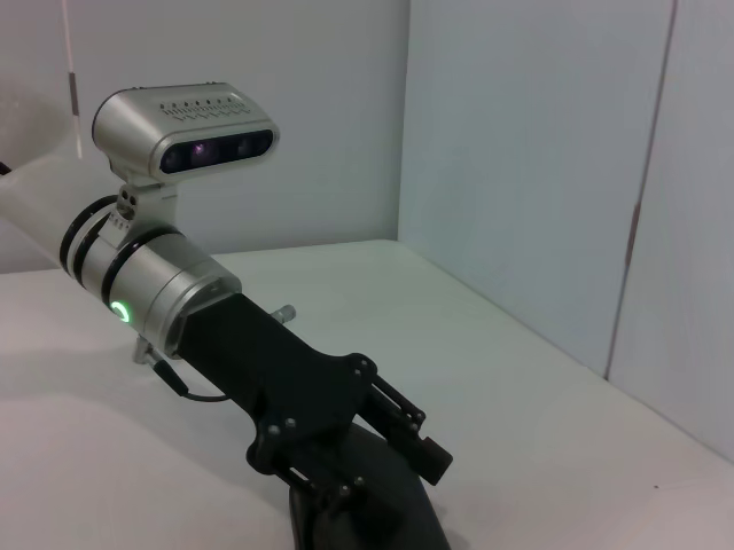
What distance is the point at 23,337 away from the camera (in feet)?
1.999

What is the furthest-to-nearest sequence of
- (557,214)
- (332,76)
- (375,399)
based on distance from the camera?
(332,76) > (557,214) > (375,399)

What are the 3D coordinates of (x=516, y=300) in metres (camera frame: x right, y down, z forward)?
(0.136, 0.023, 0.667)

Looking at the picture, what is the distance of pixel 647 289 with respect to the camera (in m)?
0.547

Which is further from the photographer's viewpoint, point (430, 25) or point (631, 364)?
point (430, 25)

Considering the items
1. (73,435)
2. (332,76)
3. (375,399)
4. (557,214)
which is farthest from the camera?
(332,76)

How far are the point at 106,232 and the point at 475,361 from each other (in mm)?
350

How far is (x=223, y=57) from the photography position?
732 mm

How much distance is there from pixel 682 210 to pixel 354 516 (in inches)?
13.49

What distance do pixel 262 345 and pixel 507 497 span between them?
8.29 inches

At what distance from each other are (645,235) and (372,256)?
0.328m

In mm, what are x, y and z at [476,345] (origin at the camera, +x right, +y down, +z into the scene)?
(91, 61, 624)

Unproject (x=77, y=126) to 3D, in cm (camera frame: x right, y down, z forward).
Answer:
(-29.9, -15.2, 70.5)

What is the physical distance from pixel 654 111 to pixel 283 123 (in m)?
0.409

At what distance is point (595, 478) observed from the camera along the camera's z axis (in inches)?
19.12

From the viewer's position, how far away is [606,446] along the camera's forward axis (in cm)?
52.2

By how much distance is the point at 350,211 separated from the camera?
0.851m

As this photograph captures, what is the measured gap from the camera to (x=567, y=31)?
0.580 metres

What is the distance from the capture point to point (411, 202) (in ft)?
2.680

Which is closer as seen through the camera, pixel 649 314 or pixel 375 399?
pixel 375 399

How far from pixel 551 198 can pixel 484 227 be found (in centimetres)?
9.3

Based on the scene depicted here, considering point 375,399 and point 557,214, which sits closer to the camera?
point 375,399

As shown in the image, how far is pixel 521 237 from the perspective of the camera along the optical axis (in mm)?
652
